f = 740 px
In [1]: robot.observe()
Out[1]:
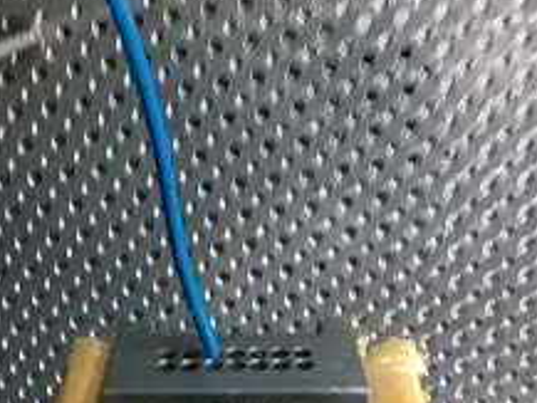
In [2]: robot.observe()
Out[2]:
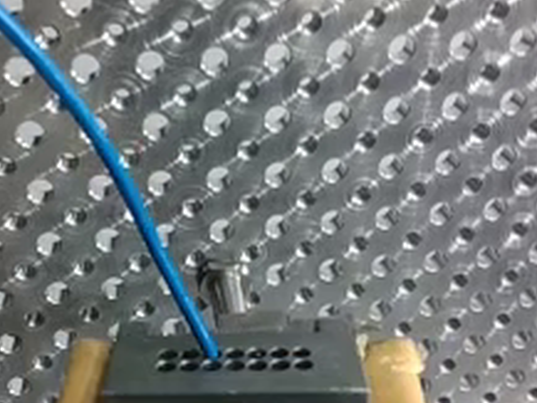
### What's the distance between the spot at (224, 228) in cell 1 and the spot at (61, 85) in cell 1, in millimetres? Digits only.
124

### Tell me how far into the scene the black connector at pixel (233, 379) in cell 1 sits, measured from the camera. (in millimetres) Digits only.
112

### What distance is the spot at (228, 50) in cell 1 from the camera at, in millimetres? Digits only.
411

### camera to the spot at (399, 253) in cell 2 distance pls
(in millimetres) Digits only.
278

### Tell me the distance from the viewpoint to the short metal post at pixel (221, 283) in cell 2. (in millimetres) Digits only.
263

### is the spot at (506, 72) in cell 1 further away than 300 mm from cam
Yep

